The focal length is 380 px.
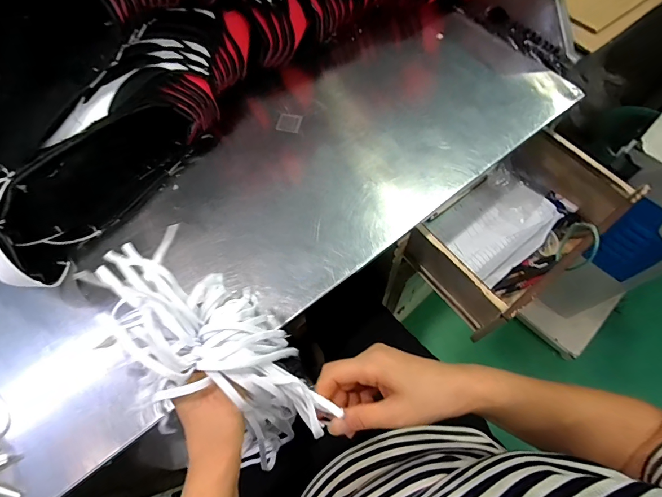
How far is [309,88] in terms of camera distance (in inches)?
26.52

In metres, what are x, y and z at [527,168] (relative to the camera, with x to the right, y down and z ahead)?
(0.365, -0.149, 0.706)

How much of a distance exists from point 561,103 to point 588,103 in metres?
1.104

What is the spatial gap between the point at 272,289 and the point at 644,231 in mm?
775

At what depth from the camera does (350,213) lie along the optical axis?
0.518 meters

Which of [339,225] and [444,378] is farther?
[339,225]

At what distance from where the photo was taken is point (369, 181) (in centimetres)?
53.7

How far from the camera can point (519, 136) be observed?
1.854 ft

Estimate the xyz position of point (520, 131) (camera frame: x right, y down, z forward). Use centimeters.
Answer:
(28.4, -17.4, 56.9)

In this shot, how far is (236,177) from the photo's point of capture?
1.835 ft

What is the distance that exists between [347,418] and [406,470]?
10.8cm

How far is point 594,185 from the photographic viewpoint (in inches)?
24.00

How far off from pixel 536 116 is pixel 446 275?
0.922 ft

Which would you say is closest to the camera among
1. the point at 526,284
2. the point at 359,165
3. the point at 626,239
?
the point at 359,165

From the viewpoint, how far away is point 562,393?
1.075ft

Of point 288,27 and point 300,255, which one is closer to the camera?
point 300,255

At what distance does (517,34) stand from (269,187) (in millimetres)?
503

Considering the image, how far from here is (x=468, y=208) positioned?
2.190 ft

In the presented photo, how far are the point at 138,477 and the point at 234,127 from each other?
62.3cm

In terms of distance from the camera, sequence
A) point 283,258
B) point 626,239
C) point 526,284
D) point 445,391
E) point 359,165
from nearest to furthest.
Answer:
point 445,391
point 283,258
point 359,165
point 526,284
point 626,239

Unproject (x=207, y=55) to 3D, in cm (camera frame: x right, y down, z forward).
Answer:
(-16.3, -25.4, 50.0)

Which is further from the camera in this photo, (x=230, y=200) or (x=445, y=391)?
(x=230, y=200)

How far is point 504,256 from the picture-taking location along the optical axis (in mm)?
624
